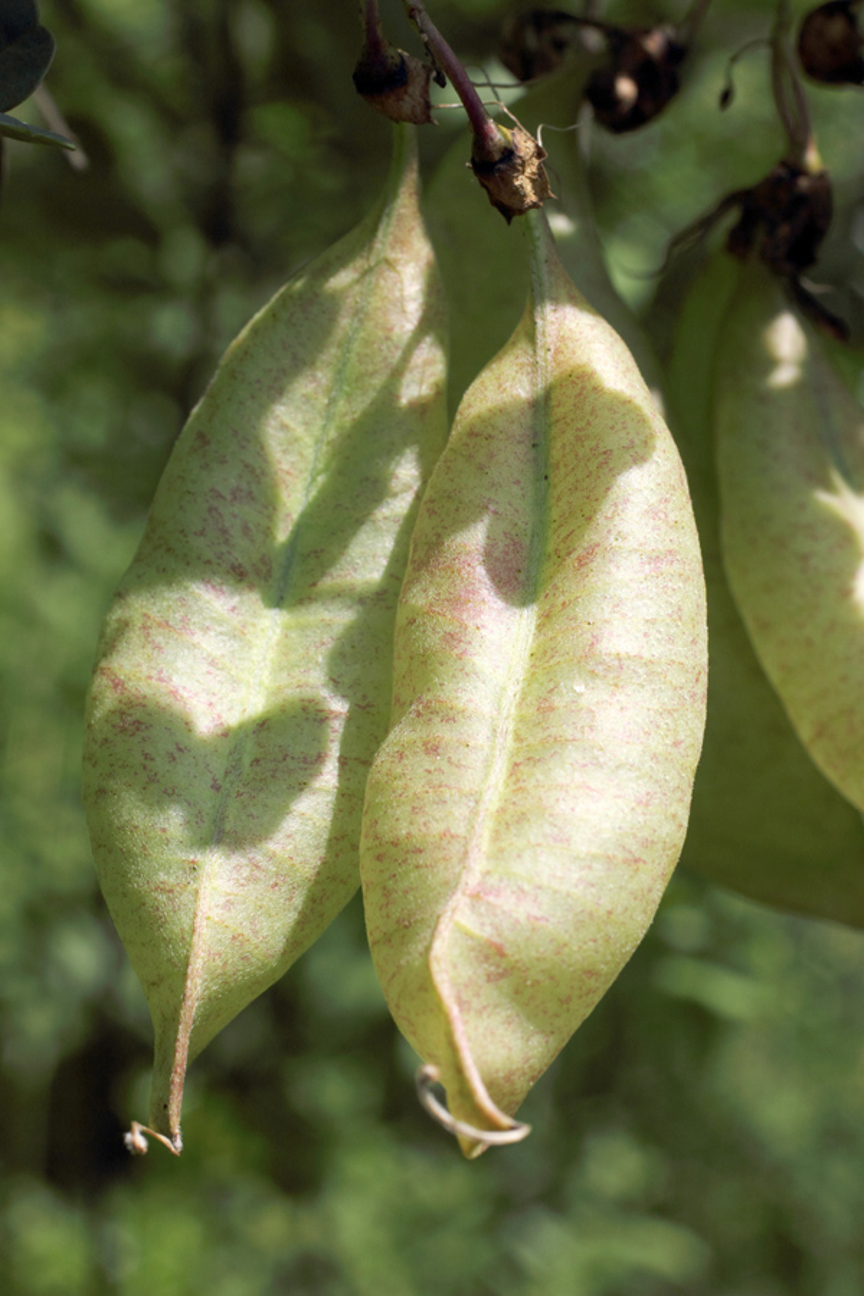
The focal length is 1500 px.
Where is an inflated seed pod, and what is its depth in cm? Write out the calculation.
Position in the image: (265, 631)
Edges: (150, 1121), (402, 127)
Span in the image = √((402 − 150)² + (1121 − 127)²) = 1025 px
True span ≈ 6.2 cm
Depth = focal length × true span / span in the image = 1500 × 6.2 / 1025 = 9.1 cm
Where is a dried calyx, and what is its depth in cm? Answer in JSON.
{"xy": [511, 170], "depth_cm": 9.1}
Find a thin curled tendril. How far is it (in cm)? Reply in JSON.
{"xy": [460, 1125], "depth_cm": 7.3}
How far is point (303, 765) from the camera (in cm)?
8.7
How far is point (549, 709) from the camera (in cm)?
8.0
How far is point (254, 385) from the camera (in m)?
0.097
